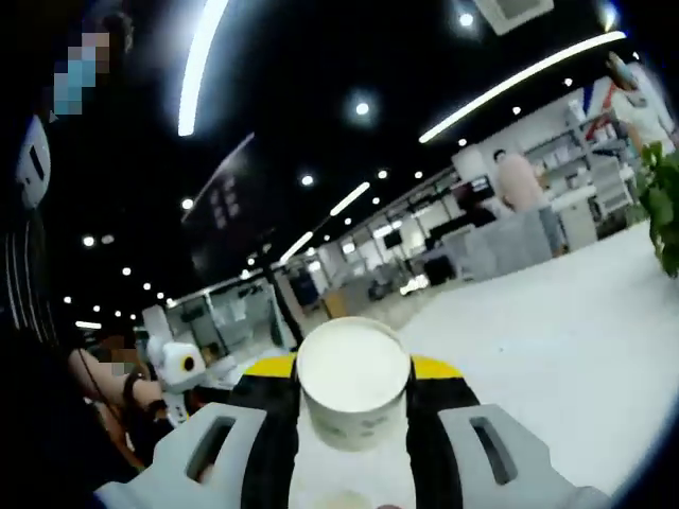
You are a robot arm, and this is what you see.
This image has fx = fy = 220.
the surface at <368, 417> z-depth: 8 cm
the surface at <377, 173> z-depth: 438 cm
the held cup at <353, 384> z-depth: 8 cm
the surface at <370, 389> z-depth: 8 cm
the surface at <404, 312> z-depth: 399 cm
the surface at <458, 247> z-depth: 211 cm
